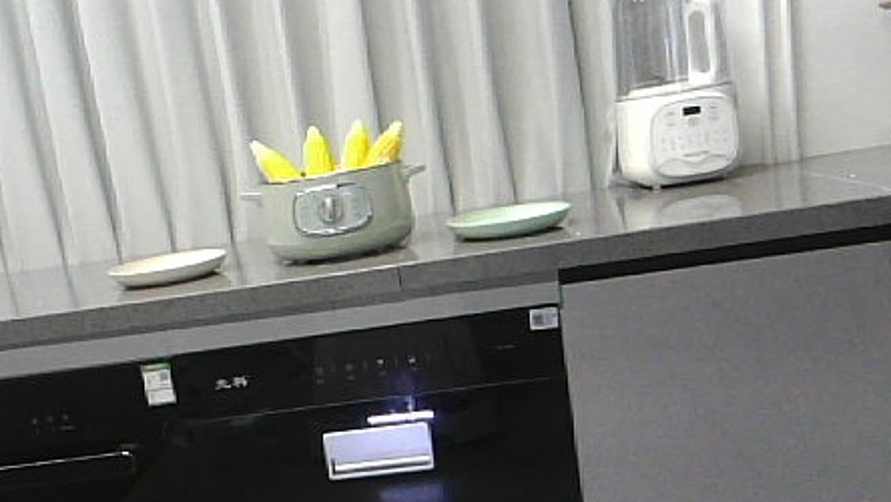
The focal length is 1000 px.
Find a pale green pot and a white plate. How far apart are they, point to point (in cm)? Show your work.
Pale green pot: pixel (326, 217), depth ≈ 151.9 cm
White plate: pixel (165, 264), depth ≈ 167.9 cm
Difference in the image plane ≈ 28.4 cm
Depth difference = 167.9 − 151.9 = 16.0 cm
Total distance = √(difference in the image plane² + depth difference²) = √(28.4² + 16.0²) = 32.6 cm
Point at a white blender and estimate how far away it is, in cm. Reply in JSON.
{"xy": [677, 85], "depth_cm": 180.8}
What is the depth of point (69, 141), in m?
2.085
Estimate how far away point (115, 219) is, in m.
2.142
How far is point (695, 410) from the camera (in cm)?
146.9
